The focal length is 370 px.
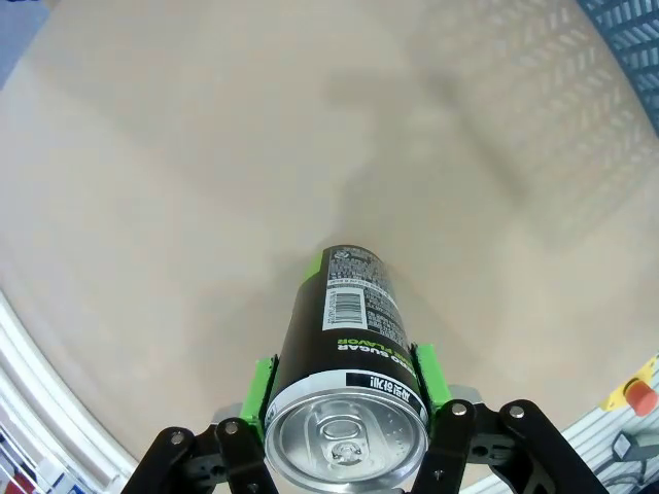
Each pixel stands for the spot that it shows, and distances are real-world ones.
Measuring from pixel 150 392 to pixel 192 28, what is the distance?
0.991ft

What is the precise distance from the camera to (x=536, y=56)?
19.9 cm

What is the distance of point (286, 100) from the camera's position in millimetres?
221

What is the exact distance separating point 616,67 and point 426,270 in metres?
0.219

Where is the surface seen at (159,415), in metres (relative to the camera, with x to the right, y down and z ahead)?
(-0.168, 0.141, 0.304)

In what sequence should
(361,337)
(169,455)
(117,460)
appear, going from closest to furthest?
(169,455) → (361,337) → (117,460)

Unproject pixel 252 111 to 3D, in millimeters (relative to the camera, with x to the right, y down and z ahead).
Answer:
(-55, -101, 224)

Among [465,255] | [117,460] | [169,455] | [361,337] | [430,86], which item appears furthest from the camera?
[117,460]

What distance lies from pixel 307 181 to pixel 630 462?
74.5 centimetres

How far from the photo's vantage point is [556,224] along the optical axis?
9.15 inches

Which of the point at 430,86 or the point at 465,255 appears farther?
the point at 465,255

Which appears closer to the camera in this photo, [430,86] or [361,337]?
[361,337]

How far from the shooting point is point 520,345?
0.261 metres

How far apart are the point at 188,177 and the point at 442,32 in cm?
19.6

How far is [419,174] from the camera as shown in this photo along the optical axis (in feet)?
0.754

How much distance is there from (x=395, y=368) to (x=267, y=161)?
16.9 cm

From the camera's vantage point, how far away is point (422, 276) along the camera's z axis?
249 millimetres

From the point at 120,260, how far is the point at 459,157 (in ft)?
0.858

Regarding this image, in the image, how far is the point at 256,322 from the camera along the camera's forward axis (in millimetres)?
267

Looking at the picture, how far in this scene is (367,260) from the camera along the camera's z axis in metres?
0.210

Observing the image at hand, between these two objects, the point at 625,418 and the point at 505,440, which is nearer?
the point at 505,440

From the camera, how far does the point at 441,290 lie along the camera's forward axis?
25.2cm

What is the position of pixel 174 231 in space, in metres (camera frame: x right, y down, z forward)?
(-0.118, -0.025, 0.251)
